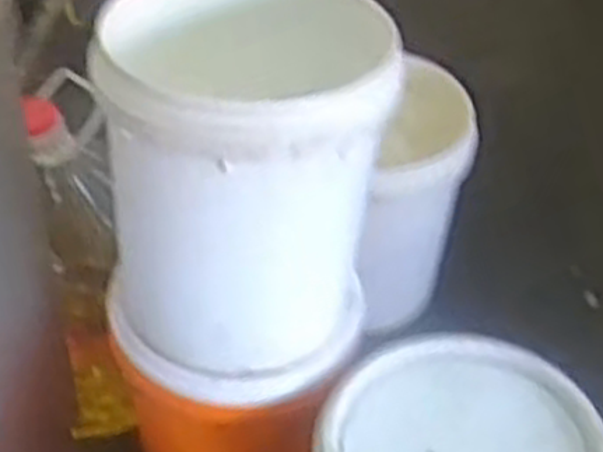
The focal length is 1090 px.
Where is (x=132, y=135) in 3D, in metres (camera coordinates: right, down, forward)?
(-0.165, -0.089, 1.059)

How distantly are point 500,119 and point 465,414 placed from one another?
2.734 feet

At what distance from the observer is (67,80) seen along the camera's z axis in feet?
4.610

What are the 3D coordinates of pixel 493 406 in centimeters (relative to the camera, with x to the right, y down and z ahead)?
(21.0, 20.0, 123.4)

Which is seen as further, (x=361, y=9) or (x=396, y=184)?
(x=396, y=184)

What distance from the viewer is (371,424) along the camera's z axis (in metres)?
1.222

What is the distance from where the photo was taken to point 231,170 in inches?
40.69

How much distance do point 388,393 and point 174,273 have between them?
0.282m

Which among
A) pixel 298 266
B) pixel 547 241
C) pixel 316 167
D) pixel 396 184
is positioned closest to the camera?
pixel 316 167

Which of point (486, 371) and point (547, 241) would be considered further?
point (547, 241)

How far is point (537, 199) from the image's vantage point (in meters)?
1.873

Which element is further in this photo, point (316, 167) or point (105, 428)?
point (105, 428)

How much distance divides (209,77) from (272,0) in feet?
0.374

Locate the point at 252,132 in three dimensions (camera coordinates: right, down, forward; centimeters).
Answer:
(-4.4, -8.4, 98.5)

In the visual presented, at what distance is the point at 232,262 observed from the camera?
112.7 centimetres

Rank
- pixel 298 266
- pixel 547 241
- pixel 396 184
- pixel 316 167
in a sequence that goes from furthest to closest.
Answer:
1. pixel 547 241
2. pixel 396 184
3. pixel 298 266
4. pixel 316 167

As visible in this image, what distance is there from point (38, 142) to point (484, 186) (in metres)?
0.867

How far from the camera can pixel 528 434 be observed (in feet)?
3.972

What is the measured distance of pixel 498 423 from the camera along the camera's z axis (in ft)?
4.009

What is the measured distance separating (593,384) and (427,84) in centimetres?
56.7

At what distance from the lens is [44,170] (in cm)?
135.2

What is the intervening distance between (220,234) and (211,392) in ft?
0.786

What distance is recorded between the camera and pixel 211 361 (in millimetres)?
1218
